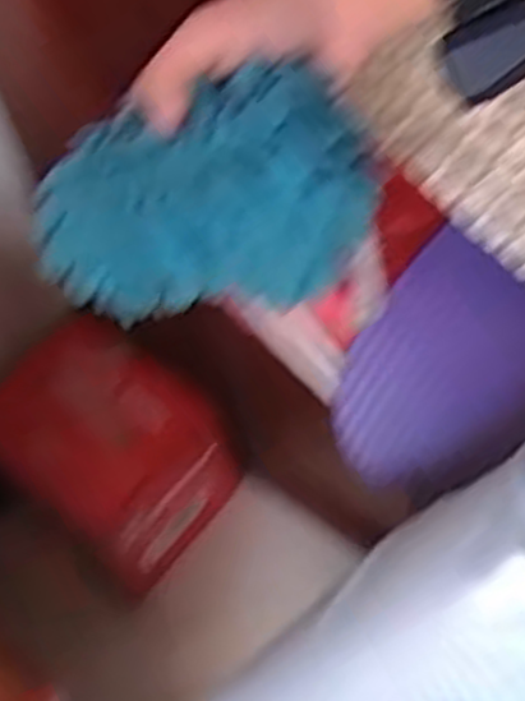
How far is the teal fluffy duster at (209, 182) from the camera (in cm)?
44.7
